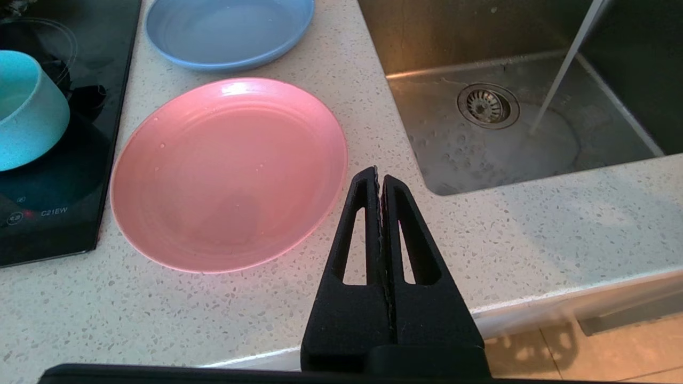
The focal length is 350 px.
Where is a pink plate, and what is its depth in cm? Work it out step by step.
Position in the image: (229, 173)
Endpoints: (122, 232), (336, 120)
Span in pixels = sqrt((336 - 122)^2 + (232 - 120)^2) = 242 px
Actual span: about 19.7 cm
Depth = focal length * actual span / span in pixels = 350 * 19.7 / 242 = 28.5 cm
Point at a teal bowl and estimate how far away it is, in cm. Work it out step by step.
Position in the image: (29, 122)
Endpoints: (35, 59), (35, 159)
Span in pixels = 159 - 59 = 100 px
Actual span: about 8.9 cm
Depth = focal length * actual span / span in pixels = 350 * 8.9 / 100 = 31.1 cm
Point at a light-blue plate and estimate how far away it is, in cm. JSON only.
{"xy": [229, 32], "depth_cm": 42.8}
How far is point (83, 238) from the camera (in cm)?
28.6
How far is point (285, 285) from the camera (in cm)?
27.0
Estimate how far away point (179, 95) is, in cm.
33.8
